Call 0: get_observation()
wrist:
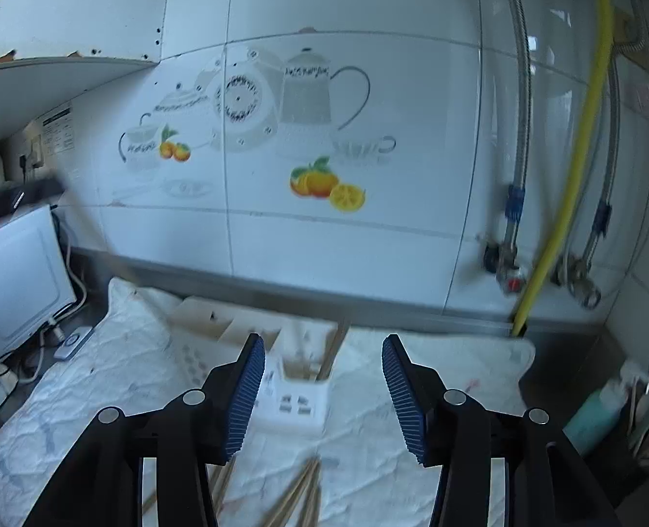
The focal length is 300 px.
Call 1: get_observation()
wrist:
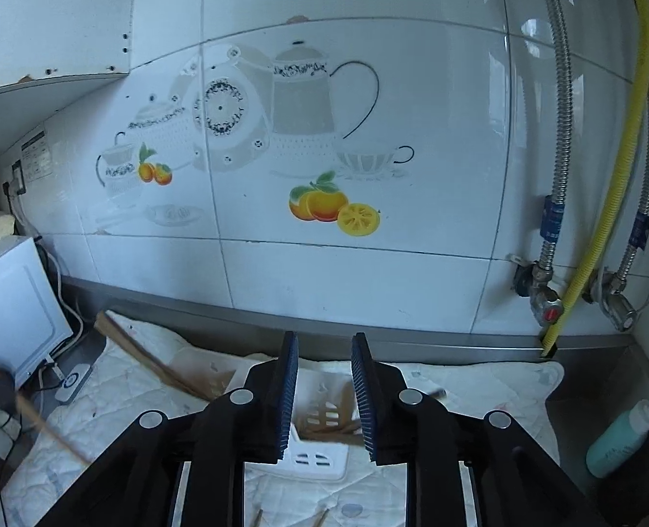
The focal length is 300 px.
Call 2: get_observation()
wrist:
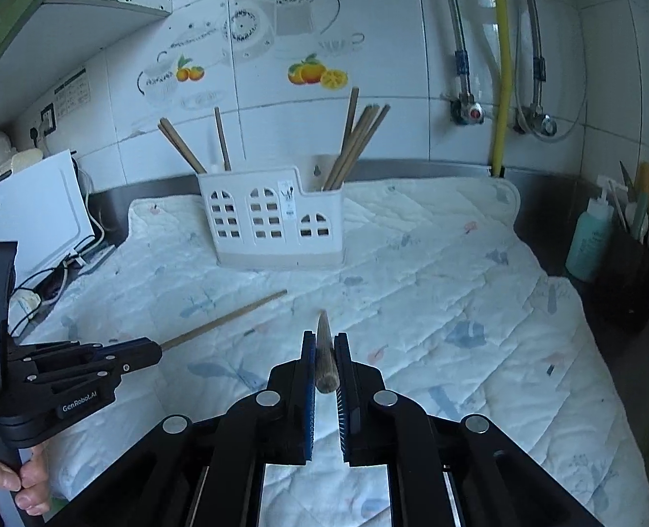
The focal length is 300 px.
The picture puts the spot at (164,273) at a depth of 43 centimeters.
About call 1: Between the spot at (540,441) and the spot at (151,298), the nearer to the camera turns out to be the spot at (540,441).
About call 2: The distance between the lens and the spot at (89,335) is 30 centimeters.
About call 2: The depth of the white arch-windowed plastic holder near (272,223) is 38 centimeters.
